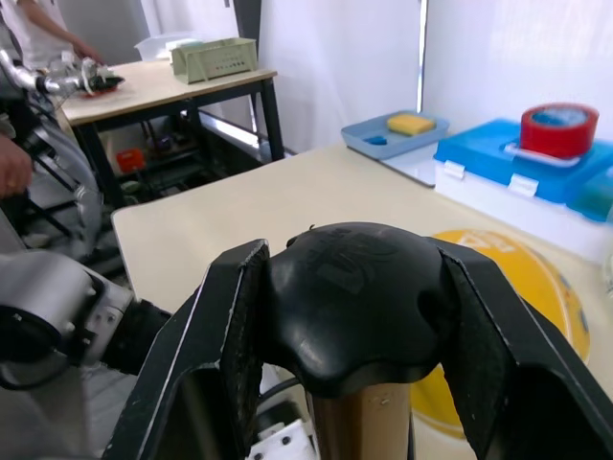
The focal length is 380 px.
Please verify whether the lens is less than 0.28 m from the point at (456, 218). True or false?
false
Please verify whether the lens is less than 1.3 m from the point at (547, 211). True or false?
true
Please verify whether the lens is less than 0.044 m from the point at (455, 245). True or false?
false
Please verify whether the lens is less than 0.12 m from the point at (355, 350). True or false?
true
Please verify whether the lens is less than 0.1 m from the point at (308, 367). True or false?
true
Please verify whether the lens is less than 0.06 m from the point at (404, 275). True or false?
false
